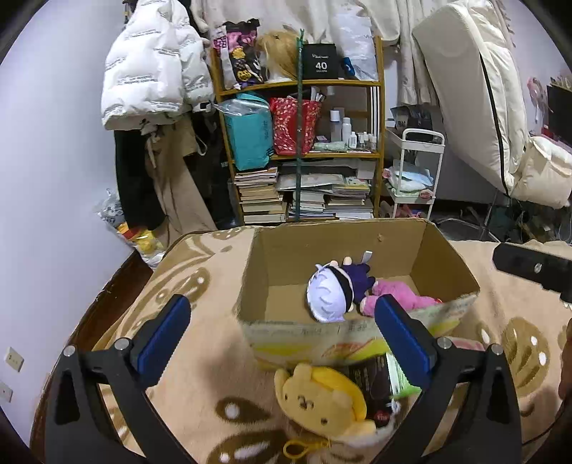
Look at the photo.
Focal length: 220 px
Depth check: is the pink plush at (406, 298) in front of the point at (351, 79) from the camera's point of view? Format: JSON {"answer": true}
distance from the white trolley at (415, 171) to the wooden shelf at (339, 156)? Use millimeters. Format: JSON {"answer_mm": 354}
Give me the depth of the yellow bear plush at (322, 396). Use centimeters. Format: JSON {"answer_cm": 14.8}
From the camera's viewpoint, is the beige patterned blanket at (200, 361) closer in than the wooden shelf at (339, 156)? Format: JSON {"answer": true}
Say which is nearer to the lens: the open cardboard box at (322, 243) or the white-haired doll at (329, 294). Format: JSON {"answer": "white-haired doll"}
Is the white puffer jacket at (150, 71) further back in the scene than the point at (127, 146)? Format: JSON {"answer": false}
